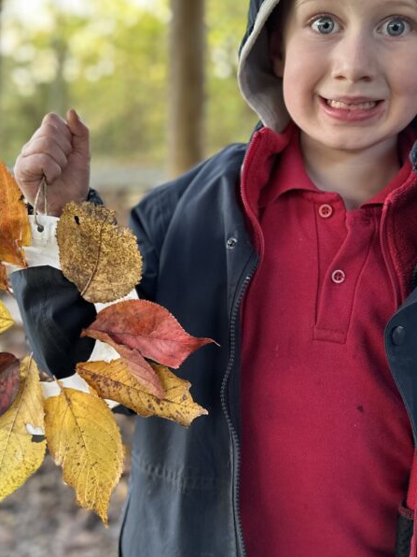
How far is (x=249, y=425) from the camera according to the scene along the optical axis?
1207mm

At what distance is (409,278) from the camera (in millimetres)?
1145

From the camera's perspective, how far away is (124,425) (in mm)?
3359

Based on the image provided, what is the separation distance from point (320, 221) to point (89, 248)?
1.38 ft

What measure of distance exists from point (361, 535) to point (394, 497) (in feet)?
0.27

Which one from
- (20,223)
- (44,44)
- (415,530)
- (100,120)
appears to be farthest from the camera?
(100,120)

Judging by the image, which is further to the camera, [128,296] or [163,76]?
[163,76]

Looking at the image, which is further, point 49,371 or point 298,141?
point 298,141

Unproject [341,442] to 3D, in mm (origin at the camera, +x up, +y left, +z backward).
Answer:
(-251, -204, -1177)

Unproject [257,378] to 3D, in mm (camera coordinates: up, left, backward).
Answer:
(-155, -75, -1195)

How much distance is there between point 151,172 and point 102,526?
5.44 metres

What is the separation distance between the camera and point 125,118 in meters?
10.6

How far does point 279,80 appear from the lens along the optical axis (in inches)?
51.4

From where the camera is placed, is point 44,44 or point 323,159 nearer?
point 323,159

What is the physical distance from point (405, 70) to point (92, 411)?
624 mm

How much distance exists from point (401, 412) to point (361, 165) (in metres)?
0.38

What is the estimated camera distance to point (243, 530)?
4.10 ft

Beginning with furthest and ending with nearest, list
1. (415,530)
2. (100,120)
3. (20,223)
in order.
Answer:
(100,120), (415,530), (20,223)

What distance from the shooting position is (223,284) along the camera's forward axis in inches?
46.8

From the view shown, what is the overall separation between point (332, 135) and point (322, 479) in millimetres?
525

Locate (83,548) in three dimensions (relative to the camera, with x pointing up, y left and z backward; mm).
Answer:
(-929, 431, -2600)

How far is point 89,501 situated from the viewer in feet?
3.04

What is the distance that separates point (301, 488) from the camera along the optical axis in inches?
47.4
